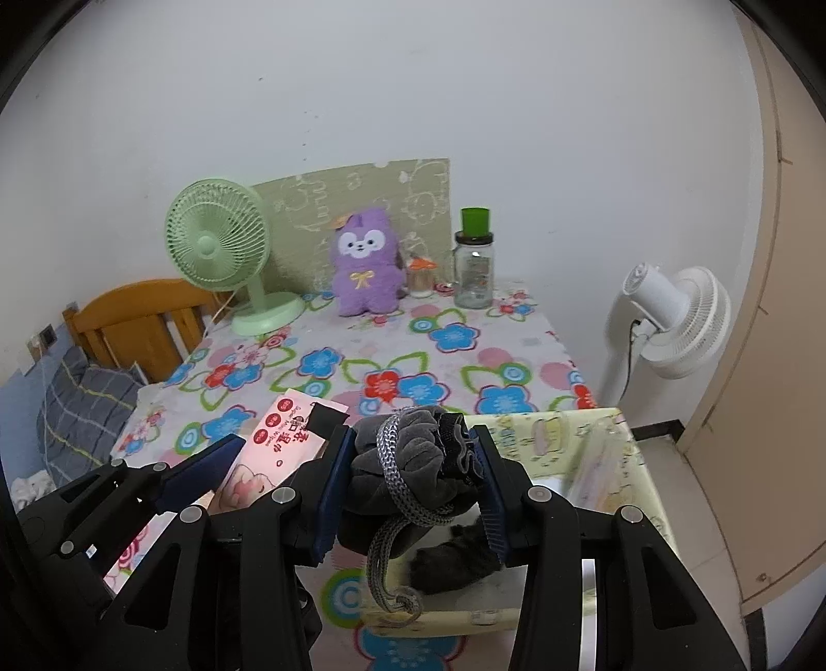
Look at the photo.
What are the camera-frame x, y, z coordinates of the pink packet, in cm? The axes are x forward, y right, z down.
13.5, -6.1, 4.2

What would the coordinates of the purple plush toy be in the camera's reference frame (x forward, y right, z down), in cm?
57.6, -7.8, -14.0

